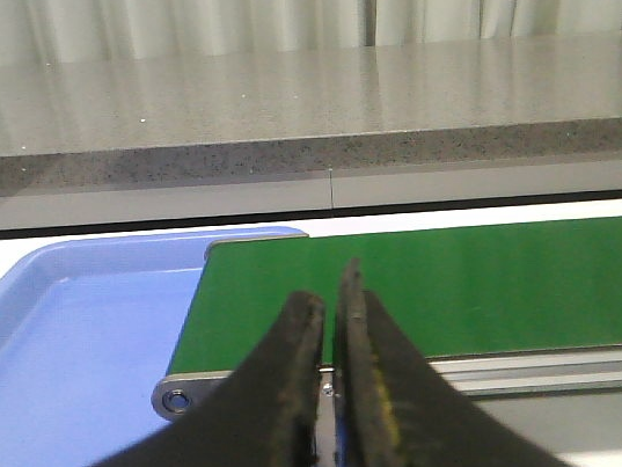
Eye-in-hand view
For the spot at (170, 296) versus the spot at (547, 133), closer to the camera is the spot at (170, 296).
Seen from the camera, the spot at (436, 192) lies at a depth of 624 millimetres.
The straight-line distance between the spot at (466, 132) and the spot at (374, 34) is 614 millimetres.
Measured from the camera, the closer of the spot at (466, 132) and the spot at (459, 285) is the spot at (459, 285).
